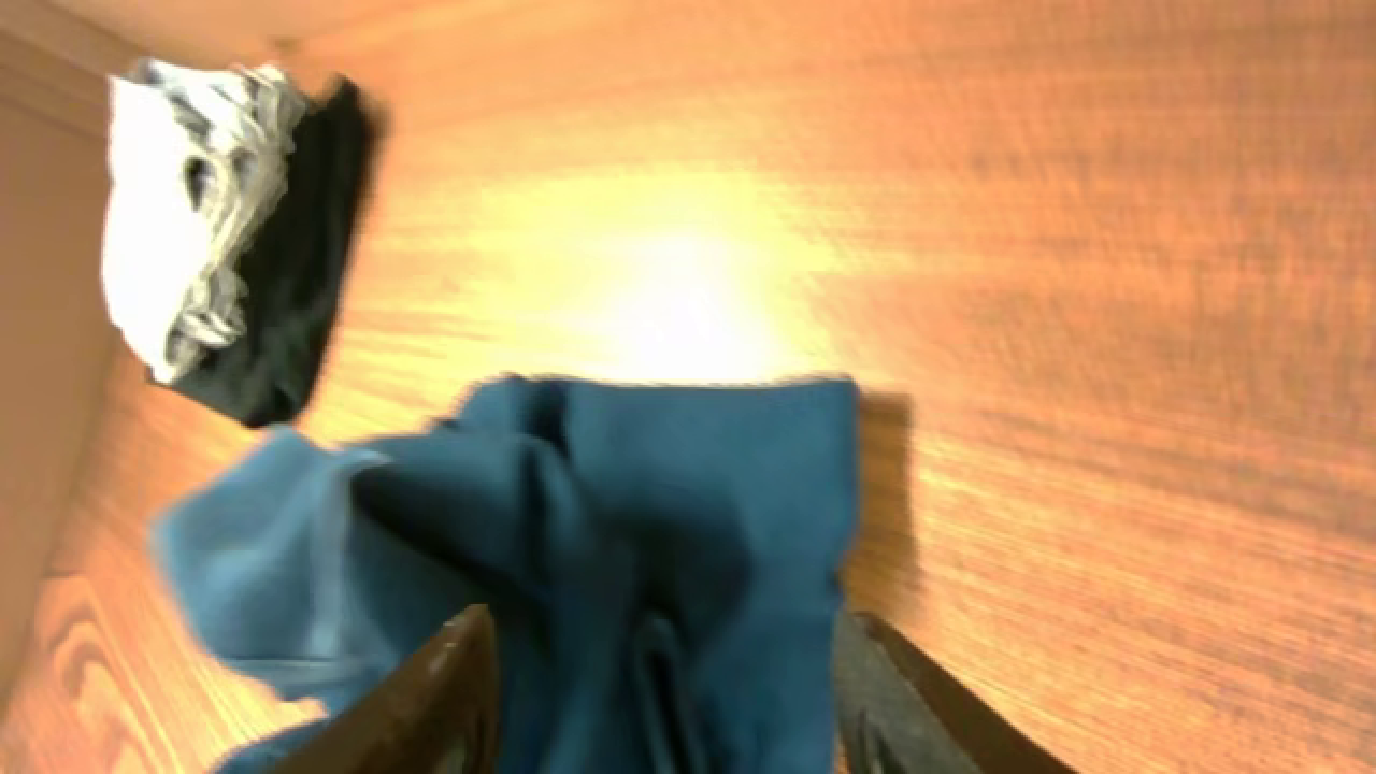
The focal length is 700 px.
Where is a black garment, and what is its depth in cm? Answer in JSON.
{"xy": [250, 379], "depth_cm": 48.1}
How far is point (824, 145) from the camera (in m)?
0.282
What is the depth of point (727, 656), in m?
0.237
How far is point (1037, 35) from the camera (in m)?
0.240
